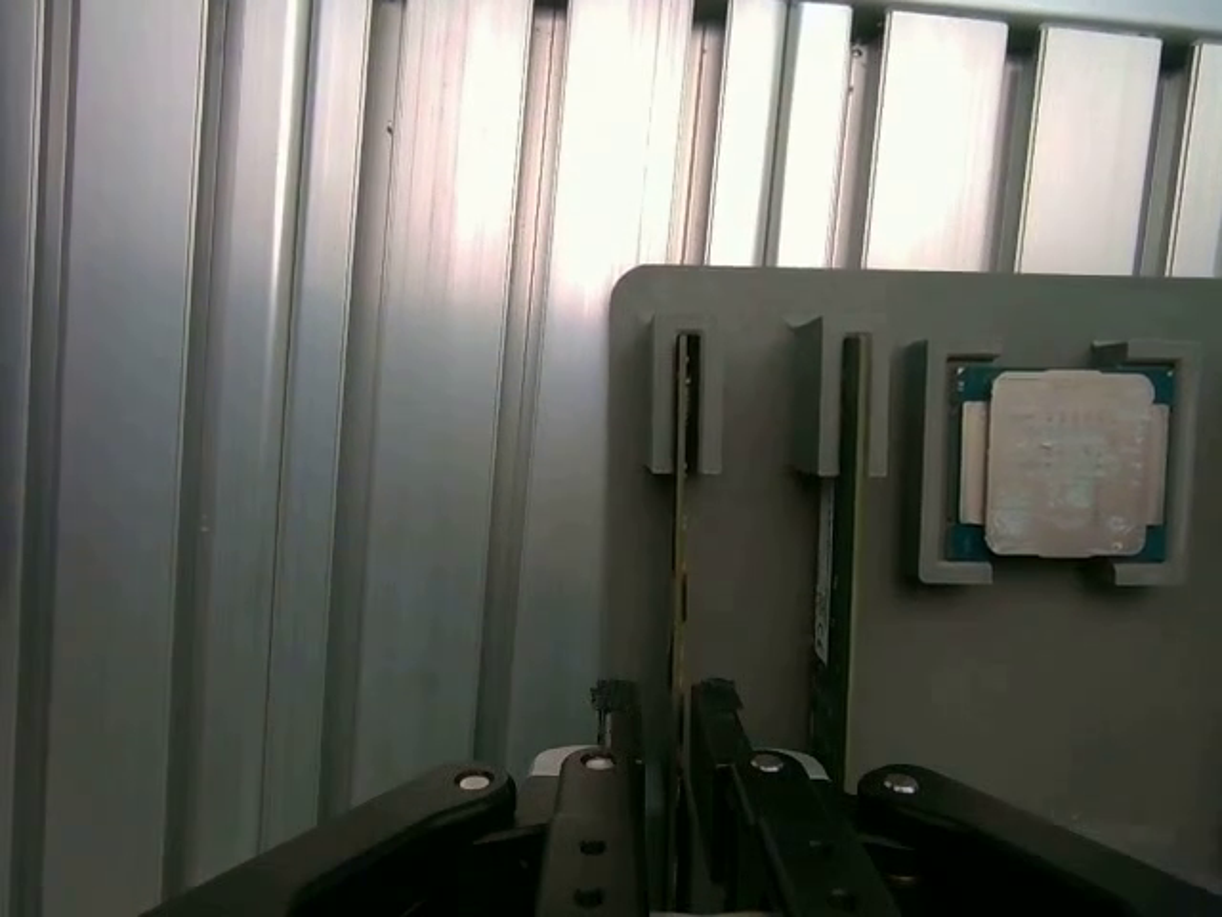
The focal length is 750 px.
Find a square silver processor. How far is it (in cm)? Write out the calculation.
Location: (1075, 434)
Edges: (1075, 371), (1075, 556)
Apparent span = 556 - 371 = 185 px
True span ~ 4.3 cm
Distance = focal length * true span / apparent span = 750 * 4.3 / 185 = 17.4 cm
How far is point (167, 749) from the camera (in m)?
0.194
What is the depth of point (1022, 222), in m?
0.190
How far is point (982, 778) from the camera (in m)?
0.190
